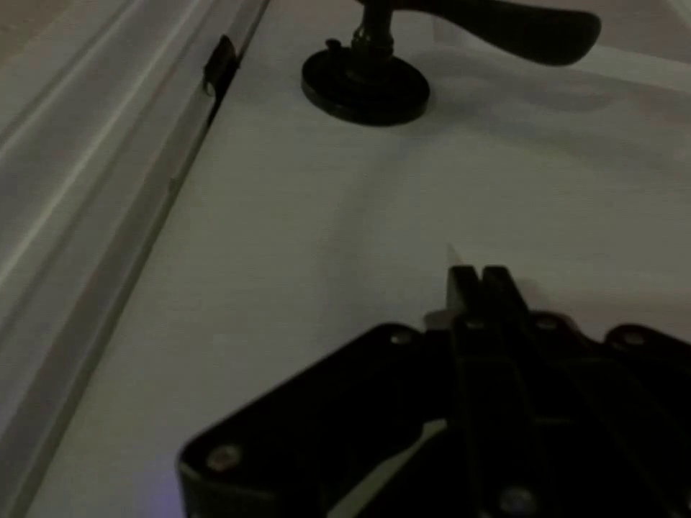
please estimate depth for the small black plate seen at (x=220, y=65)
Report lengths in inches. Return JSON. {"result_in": 10.1}
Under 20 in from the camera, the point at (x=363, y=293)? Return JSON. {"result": true}
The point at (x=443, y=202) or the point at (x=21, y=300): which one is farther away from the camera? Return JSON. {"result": "point at (x=443, y=202)"}
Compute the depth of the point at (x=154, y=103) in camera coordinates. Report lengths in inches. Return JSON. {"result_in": 8.6}
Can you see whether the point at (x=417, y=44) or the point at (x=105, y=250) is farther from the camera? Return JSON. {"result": "point at (x=417, y=44)"}
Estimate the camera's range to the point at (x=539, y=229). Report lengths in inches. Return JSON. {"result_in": 8.8}
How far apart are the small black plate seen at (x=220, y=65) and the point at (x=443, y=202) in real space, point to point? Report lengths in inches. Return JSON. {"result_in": 4.9}
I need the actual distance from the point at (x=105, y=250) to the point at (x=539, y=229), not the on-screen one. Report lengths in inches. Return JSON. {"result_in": 6.6}
